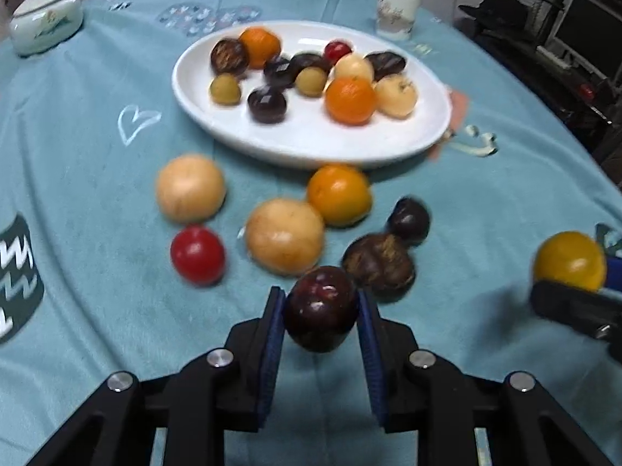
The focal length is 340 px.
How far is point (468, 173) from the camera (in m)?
0.265
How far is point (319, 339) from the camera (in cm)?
10.7
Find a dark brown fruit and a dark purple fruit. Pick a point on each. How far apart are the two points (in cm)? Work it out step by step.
Dark brown fruit: at (230, 57), depth ~ 28.4 cm
Dark purple fruit: at (408, 219), depth ~ 20.6 cm
Difference in the image plane ~ 20.4 cm
Depth difference = 28.4 - 20.6 = 7.8 cm
Distance = sqrt(difference in the image plane**2 + depth difference**2) = sqrt(20.4**2 + 7.8**2) = 21.8 cm
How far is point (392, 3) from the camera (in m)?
0.412
